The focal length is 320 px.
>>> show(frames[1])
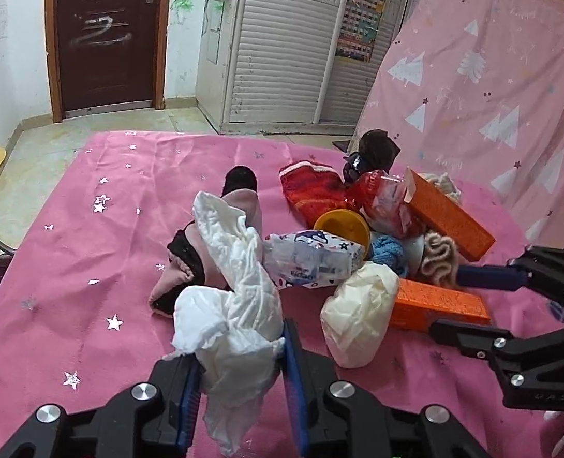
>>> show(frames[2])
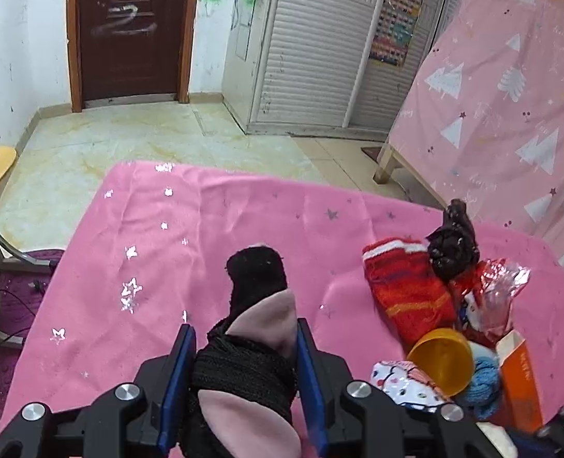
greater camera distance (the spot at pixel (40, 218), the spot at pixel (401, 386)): The spot at pixel (40, 218)
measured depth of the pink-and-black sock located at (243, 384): 9 cm
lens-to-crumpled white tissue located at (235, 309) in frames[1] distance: 10 cm
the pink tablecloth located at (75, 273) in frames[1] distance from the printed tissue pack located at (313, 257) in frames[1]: 15 cm
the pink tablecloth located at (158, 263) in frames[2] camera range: 18 cm
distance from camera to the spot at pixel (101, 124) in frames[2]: 179 cm
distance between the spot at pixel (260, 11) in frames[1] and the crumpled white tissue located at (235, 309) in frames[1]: 200 cm
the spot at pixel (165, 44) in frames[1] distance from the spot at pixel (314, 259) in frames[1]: 242 cm
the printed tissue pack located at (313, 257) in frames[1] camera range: 17 cm
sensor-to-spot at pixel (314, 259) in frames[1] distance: 17 cm
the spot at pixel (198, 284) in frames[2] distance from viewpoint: 18 cm
